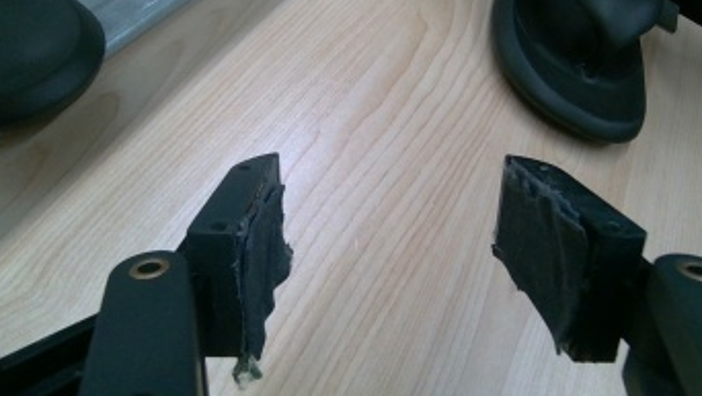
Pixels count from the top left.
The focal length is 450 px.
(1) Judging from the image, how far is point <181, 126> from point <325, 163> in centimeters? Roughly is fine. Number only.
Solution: 7
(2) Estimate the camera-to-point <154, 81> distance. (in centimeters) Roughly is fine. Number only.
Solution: 23
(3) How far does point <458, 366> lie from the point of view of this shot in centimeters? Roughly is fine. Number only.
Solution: 20
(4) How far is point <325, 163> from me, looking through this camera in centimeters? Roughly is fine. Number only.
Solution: 23
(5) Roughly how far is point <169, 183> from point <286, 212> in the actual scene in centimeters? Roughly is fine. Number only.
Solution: 6
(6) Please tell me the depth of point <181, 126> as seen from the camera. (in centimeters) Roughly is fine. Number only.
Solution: 22
